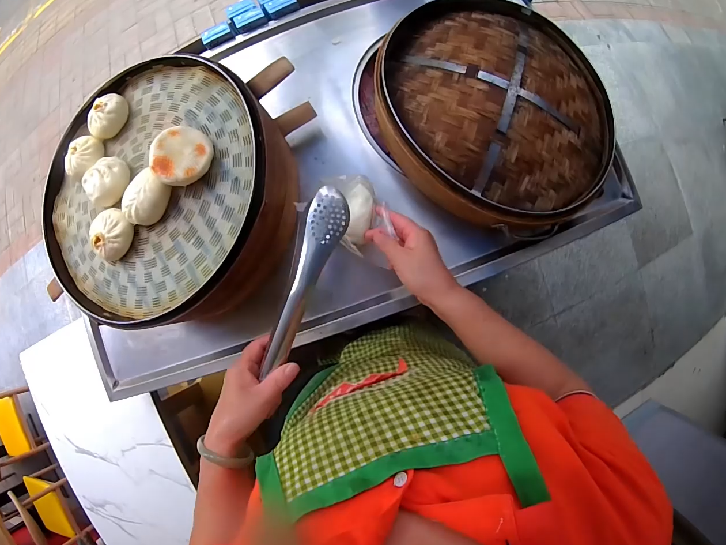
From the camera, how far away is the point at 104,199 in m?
0.434

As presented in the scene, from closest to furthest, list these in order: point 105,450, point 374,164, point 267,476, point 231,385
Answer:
point 267,476, point 231,385, point 374,164, point 105,450

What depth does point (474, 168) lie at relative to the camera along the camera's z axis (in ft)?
1.668

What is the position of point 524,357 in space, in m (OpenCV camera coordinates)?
(0.201, 0.101, 0.396)

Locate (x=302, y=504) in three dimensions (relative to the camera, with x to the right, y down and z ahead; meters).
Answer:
(-0.040, 0.174, 0.223)

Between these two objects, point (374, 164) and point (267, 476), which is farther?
point (374, 164)

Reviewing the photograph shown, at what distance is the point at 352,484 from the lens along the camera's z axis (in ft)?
0.740

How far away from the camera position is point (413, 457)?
23.4 centimetres

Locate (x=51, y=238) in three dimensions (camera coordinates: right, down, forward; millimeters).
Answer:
(-530, -65, 434)

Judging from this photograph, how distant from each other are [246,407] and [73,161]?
491mm

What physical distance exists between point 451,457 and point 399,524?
0.204 ft

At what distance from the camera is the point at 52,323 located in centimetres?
146.0

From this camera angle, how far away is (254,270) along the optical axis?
1.673 feet

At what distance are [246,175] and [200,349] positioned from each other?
0.377 meters

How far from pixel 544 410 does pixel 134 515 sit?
3.848 feet

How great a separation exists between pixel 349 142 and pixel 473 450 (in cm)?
52.0

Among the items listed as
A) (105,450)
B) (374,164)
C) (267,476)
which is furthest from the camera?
(105,450)

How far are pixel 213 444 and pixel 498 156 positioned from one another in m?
0.546

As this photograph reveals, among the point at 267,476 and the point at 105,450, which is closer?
the point at 267,476

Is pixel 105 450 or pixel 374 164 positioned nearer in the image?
pixel 374 164

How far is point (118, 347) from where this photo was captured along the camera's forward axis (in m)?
0.614

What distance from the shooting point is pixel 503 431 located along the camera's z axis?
237 mm

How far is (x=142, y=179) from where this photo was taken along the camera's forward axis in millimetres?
416
